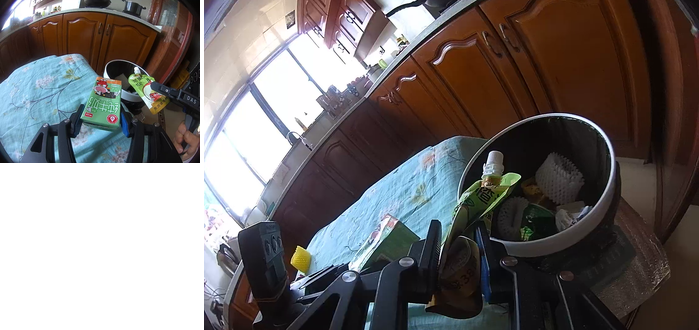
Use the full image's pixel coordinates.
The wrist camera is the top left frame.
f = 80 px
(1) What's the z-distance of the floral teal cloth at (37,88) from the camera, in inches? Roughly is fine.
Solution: 7 in
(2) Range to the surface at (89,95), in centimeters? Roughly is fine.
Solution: 20 cm
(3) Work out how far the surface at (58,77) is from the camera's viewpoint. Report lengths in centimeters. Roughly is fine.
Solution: 23 cm
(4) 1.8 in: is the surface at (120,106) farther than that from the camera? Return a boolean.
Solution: True
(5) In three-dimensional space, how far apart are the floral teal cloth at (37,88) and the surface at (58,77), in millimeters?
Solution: 84 mm
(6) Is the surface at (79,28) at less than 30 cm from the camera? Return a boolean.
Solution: False
